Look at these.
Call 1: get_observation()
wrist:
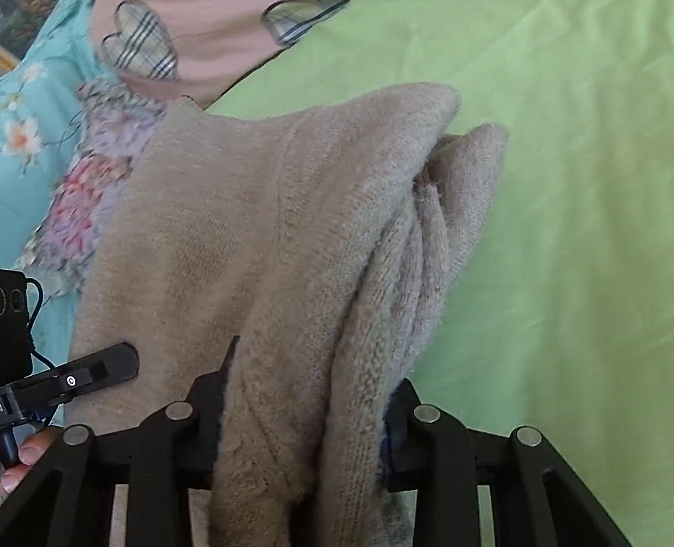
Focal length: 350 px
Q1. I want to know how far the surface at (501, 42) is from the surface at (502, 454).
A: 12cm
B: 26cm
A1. B: 26cm

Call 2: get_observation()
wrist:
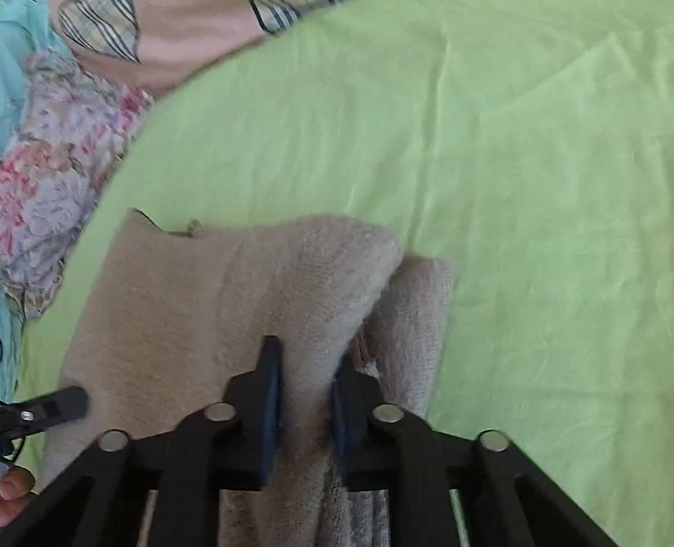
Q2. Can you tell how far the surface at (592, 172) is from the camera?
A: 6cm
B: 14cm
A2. B: 14cm

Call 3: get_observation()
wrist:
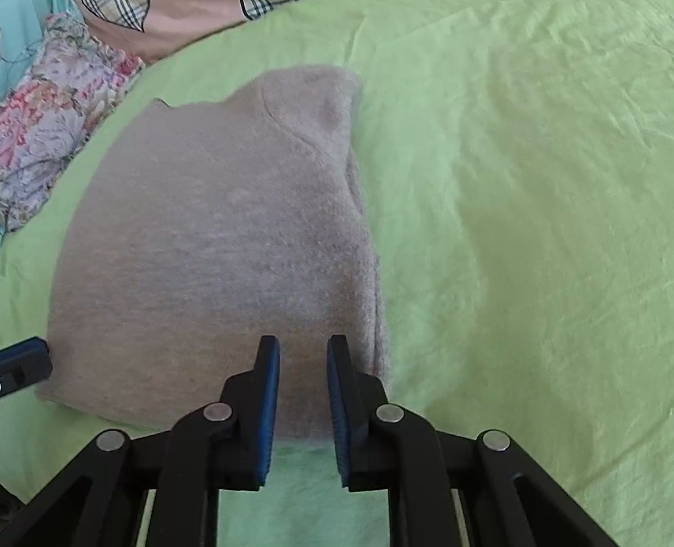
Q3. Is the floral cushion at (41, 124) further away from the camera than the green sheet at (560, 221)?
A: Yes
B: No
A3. A: Yes

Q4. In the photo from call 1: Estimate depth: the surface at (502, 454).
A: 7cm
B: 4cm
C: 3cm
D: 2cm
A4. A: 7cm

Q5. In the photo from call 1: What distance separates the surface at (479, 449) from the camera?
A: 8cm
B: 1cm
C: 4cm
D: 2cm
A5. A: 8cm

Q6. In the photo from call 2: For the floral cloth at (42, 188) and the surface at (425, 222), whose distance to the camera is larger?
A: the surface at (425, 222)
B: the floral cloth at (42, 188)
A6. B: the floral cloth at (42, 188)

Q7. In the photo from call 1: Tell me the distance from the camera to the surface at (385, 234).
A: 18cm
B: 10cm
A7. B: 10cm

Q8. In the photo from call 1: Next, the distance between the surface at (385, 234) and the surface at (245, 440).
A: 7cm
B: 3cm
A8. A: 7cm

